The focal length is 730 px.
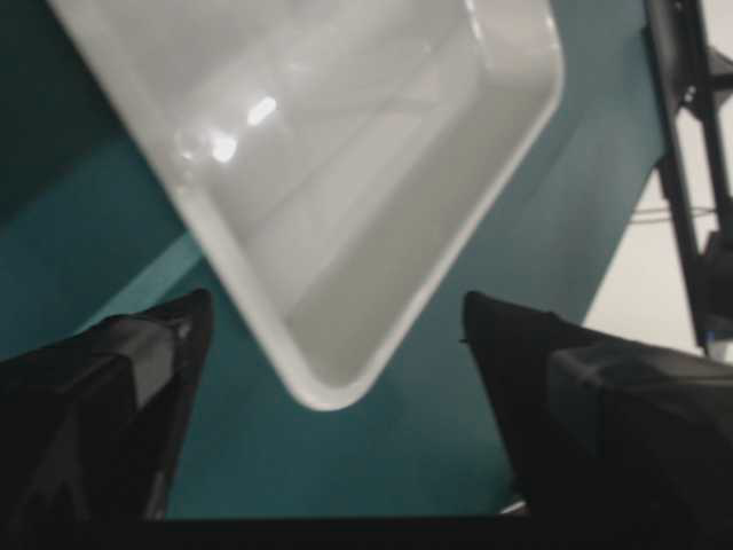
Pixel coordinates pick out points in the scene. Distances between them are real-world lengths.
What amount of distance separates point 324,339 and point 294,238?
0.159 ft

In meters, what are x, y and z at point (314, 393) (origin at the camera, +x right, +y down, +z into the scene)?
(-0.015, 0.047, 0.278)

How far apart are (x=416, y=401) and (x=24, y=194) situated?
0.25 meters

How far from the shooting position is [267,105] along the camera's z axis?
0.32 metres

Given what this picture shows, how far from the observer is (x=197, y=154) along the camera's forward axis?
0.29 m

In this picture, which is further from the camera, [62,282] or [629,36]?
[629,36]

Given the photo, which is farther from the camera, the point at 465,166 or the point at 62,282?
the point at 465,166

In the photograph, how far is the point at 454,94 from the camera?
1.431ft

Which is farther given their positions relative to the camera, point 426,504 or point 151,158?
point 426,504

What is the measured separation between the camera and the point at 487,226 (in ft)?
1.55

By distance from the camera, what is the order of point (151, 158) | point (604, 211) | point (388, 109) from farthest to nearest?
point (604, 211) → point (388, 109) → point (151, 158)

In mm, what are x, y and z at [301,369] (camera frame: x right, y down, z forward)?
(-19, 37, 274)

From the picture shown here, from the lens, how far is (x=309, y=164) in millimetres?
338

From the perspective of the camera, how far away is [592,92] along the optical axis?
0.61 m

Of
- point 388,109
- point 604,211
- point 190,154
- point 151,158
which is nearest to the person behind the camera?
point 151,158

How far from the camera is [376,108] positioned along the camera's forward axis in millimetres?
378

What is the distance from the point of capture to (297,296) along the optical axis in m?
0.33

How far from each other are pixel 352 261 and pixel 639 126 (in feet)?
1.52

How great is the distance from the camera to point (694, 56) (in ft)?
2.77

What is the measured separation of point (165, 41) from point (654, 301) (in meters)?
1.50

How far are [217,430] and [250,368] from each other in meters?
0.03

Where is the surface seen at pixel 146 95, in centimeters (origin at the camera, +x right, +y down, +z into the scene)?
(-6.4, -5.4, 22.6)
